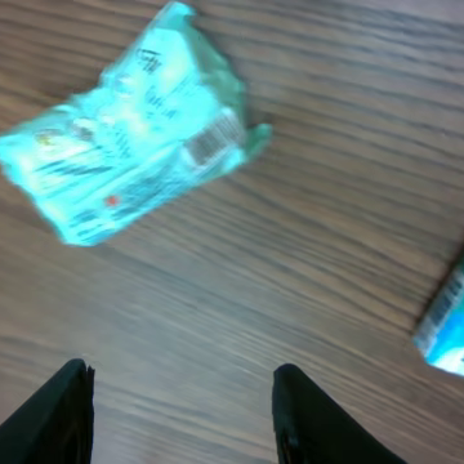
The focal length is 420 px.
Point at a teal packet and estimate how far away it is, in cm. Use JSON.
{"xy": [147, 135], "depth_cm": 17.8}
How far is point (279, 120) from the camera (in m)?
0.20
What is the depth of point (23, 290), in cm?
28.1
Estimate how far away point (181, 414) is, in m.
0.29
